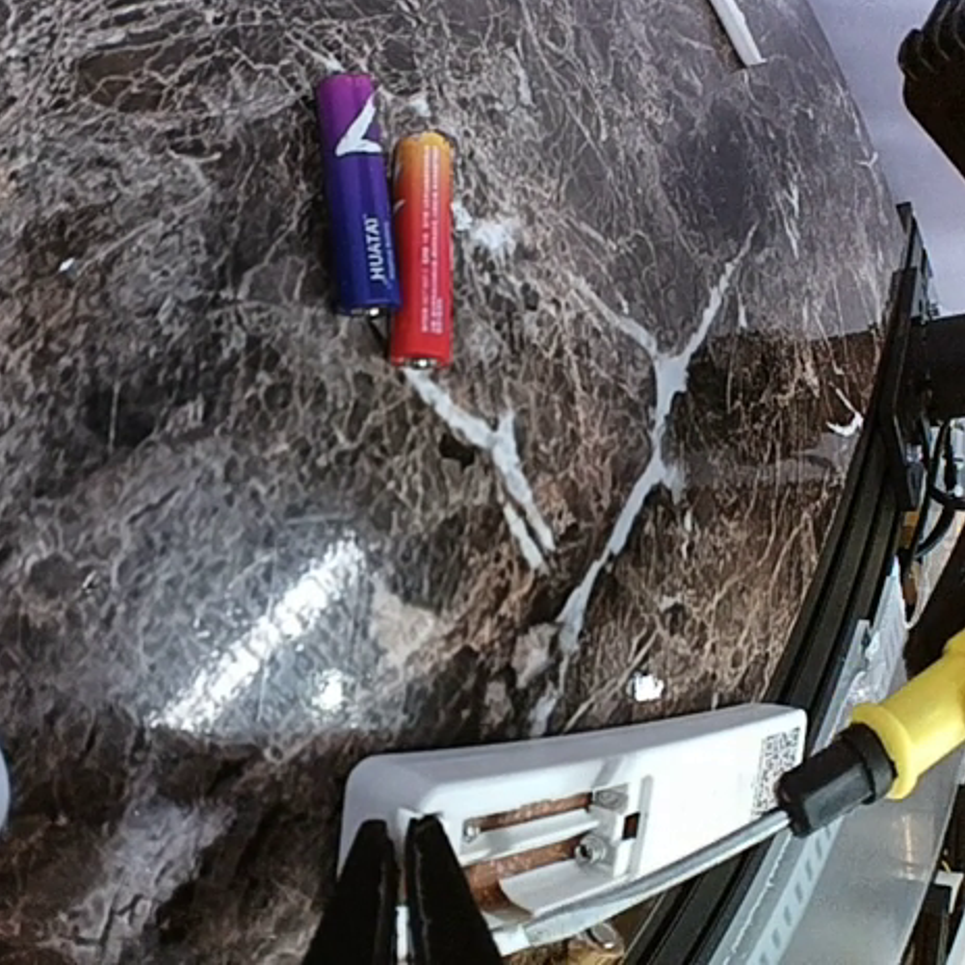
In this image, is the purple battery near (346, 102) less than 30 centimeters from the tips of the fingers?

yes

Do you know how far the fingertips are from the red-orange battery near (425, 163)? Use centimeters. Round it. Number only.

11

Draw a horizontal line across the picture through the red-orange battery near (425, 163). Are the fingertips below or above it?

below

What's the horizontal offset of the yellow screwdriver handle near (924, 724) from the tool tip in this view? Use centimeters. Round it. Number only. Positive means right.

9

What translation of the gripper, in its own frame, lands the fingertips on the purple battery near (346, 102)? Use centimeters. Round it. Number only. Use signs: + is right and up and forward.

[-1, 10, 6]

